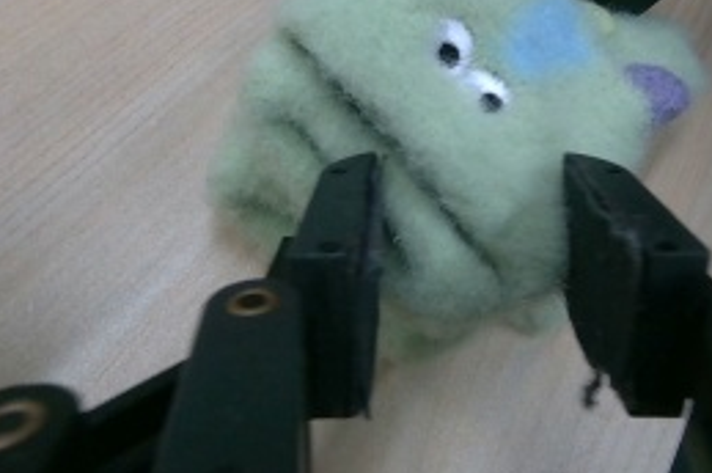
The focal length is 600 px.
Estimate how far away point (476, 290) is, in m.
0.09
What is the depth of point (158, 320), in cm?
12.0
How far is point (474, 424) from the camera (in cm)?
12.7
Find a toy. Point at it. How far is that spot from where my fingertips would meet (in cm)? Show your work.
Where the fingertips would meet: pixel (474, 199), depth ≈ 11.4 cm
Toy: pixel (441, 61), depth ≈ 11.0 cm
Ahead = object depth − fingertip depth = 11.0 − 11.4 = -0.4 cm
Right of the fingertips ≈ -0.6 cm
Down from the fingertips ≈ -2.5 cm
Distance = √(ahead² + right² + down²) = √((-0.4)² + (-0.6)² + (-2.5)²) = 2.6 cm
